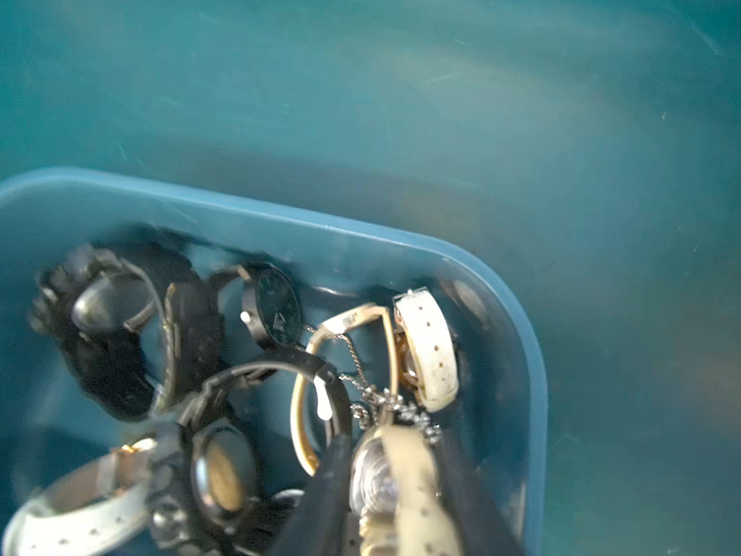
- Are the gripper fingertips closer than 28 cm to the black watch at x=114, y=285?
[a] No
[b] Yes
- [b] Yes
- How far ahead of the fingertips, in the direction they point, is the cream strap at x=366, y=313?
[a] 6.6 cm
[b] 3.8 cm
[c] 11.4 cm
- [a] 6.6 cm
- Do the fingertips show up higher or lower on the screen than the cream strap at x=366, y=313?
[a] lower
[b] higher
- [a] lower
